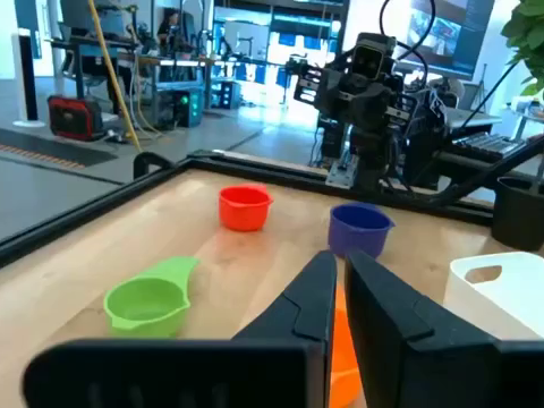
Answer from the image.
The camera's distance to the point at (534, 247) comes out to 575 mm.
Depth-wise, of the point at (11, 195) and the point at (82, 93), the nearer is the point at (11, 195).
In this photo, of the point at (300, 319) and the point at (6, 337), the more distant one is the point at (6, 337).
